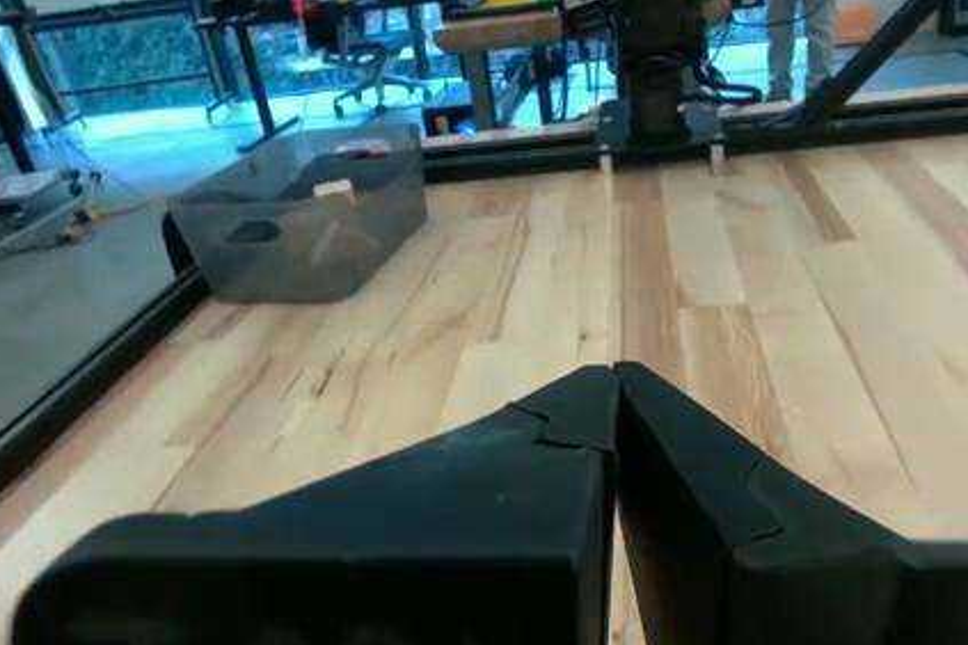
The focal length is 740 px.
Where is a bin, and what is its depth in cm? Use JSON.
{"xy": [294, 223], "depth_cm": 52.3}
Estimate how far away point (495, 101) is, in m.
2.179
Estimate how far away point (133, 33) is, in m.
4.368
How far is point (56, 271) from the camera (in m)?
3.164
